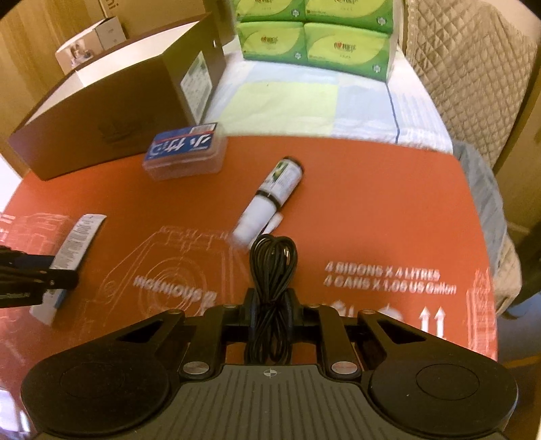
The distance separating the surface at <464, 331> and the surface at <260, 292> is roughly 15cm.
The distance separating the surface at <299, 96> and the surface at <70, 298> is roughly 36cm.
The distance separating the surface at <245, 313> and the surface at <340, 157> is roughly 19cm.
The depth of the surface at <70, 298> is 19cm.
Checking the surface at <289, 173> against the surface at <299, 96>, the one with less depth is the surface at <289, 173>.
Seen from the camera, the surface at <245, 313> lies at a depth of 10cm.
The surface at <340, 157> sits 24cm from the camera.
